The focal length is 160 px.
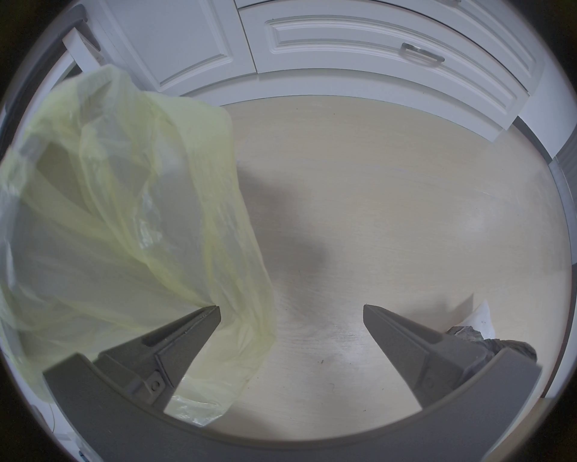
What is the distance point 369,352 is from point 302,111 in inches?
19.56

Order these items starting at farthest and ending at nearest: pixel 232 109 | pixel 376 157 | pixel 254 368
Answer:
pixel 232 109
pixel 376 157
pixel 254 368

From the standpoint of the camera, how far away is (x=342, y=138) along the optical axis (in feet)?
0.93

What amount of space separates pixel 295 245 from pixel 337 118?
1.010ft

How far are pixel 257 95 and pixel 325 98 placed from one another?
0.20 meters

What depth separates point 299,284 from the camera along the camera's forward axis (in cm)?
21.1

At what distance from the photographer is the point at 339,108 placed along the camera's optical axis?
317 mm

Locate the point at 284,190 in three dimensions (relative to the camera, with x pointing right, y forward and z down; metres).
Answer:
(-0.008, 0.263, -0.071)

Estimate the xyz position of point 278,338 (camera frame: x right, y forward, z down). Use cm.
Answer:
(-1.4, 19.0, 14.8)

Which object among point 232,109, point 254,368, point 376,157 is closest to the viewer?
point 254,368

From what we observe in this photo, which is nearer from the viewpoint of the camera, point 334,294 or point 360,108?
point 334,294

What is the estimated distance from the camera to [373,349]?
0.543 ft

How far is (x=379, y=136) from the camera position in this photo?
10.75 inches

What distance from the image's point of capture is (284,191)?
26.1cm

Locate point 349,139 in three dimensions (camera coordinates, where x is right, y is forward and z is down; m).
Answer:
(0.124, 0.279, -0.188)

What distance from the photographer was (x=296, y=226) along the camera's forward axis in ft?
0.78

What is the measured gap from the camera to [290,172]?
272 millimetres

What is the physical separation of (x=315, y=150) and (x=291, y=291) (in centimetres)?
25.5

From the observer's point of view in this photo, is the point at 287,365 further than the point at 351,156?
No

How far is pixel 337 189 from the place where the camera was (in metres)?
0.25

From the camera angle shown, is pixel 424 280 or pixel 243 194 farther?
pixel 243 194

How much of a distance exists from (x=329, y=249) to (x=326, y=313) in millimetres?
89

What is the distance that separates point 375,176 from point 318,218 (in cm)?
13.2
